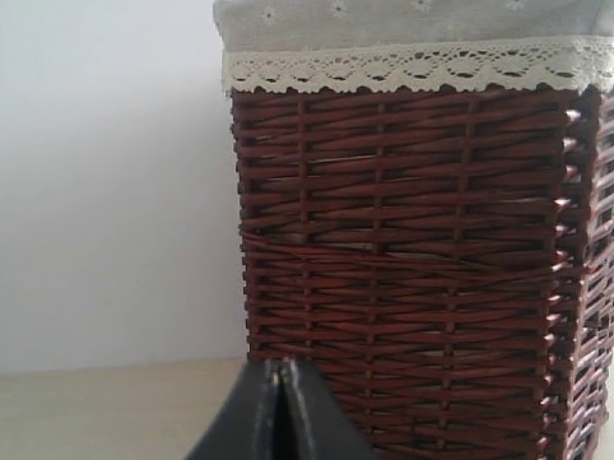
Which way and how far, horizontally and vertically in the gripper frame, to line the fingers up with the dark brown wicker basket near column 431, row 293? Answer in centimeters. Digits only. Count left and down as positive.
[-8.9, 8.7]
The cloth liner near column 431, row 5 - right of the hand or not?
Yes.
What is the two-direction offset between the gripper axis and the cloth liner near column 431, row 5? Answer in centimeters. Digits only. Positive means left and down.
[-7.8, -7.0]
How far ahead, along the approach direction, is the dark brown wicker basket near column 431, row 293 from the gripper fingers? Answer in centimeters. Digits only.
23.2
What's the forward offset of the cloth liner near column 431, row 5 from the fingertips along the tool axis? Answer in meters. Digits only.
0.243
